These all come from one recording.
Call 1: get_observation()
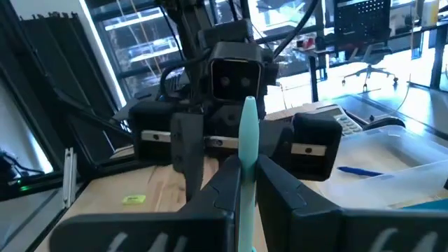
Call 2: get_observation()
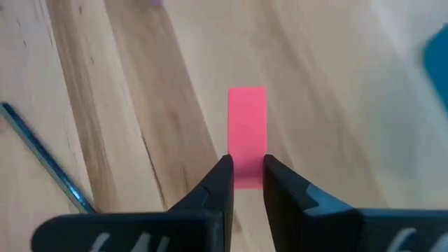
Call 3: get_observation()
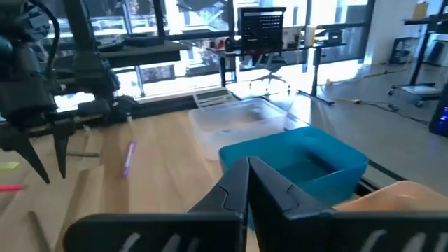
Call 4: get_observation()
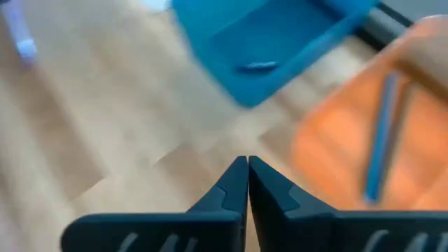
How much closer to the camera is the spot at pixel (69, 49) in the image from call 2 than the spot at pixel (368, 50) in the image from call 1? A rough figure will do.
9 feet
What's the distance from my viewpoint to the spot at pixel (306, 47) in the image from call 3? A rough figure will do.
9 feet
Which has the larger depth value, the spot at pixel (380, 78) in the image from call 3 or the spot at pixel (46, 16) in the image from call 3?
the spot at pixel (380, 78) in the image from call 3
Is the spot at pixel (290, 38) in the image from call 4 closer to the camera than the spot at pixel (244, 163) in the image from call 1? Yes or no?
no
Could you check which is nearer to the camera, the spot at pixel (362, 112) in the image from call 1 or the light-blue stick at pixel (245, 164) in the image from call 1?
the light-blue stick at pixel (245, 164) in the image from call 1
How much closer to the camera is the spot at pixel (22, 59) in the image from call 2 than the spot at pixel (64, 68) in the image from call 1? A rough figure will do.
8 feet
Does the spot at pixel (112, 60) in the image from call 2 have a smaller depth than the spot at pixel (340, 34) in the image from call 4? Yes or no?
yes
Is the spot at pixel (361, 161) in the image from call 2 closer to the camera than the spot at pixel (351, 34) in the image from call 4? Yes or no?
yes
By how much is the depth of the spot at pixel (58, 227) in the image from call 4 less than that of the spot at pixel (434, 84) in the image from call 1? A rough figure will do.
8 feet
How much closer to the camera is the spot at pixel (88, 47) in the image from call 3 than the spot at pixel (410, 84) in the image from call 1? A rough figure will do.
8 feet
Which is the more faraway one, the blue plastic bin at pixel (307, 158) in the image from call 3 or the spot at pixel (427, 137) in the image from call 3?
the spot at pixel (427, 137) in the image from call 3
